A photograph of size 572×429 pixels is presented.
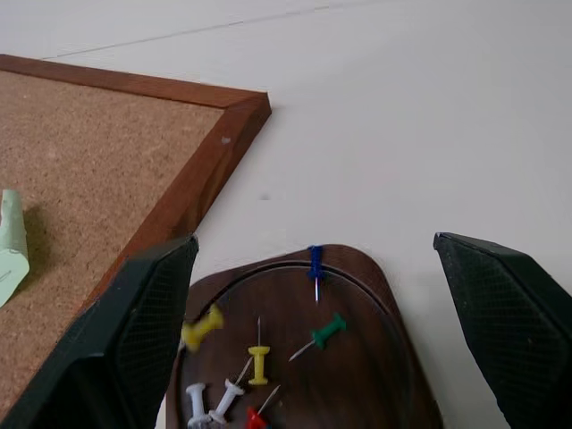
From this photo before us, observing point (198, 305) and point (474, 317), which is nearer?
point (474, 317)

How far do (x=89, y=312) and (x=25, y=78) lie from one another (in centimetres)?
30.3

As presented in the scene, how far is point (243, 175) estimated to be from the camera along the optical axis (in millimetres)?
194

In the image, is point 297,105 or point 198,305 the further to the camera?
point 297,105

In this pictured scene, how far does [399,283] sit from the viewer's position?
146 mm

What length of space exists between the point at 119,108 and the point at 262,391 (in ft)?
0.656

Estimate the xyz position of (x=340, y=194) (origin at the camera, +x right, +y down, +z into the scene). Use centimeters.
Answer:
(3.0, -1.0, 17.6)

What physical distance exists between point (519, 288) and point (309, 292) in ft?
0.272

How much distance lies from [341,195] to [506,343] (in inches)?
4.38

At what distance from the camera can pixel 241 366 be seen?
0.426ft

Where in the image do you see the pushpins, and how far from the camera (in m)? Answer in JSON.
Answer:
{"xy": [260, 358], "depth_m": 0.128}

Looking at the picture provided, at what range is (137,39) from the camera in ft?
0.987

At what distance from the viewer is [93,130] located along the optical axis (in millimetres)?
224

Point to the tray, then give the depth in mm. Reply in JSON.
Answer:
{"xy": [295, 358], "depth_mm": 128}

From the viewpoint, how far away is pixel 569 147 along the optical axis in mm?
169

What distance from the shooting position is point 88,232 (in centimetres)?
17.5

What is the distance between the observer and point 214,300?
147 millimetres

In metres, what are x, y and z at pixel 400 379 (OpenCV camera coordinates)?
(0.041, 0.056, 0.118)

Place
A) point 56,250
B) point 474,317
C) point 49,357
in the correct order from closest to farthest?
1. point 49,357
2. point 474,317
3. point 56,250
